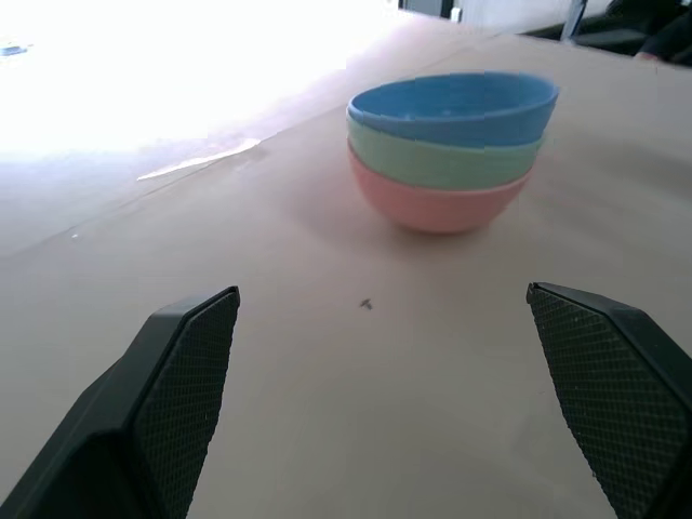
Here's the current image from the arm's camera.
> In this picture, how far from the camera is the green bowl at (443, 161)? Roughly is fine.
Roughly 24 cm.
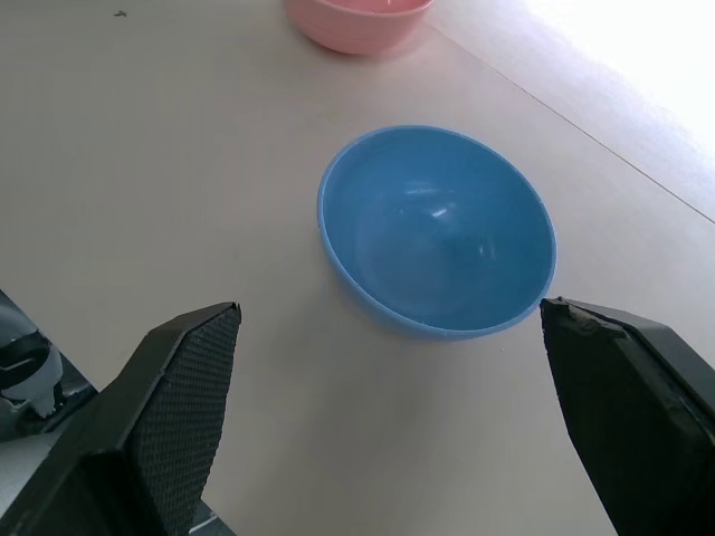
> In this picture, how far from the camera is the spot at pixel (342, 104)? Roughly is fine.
Roughly 33 cm.
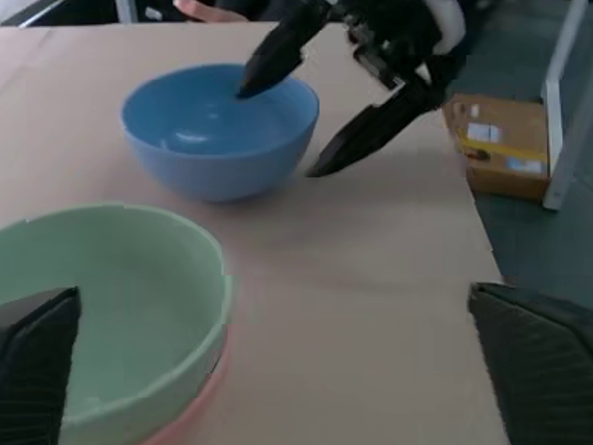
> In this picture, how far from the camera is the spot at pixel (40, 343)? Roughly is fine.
Roughly 8 cm.
